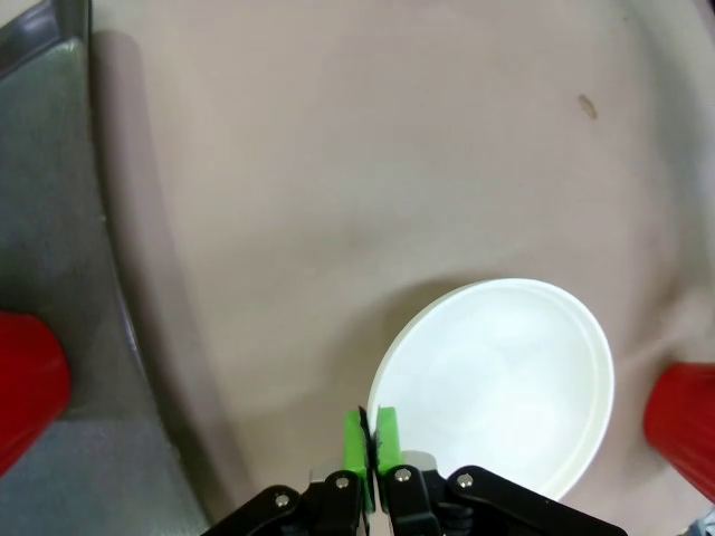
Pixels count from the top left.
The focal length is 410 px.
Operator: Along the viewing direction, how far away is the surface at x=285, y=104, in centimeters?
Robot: approximately 17.2cm
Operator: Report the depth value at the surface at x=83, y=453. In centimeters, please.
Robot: approximately 16.8cm
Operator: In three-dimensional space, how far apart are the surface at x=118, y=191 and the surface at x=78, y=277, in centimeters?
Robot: approximately 4.6cm
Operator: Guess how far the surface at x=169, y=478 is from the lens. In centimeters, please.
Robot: approximately 17.6cm
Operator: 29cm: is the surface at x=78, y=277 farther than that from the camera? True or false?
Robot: false
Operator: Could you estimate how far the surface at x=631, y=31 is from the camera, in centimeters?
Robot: approximately 20.4cm
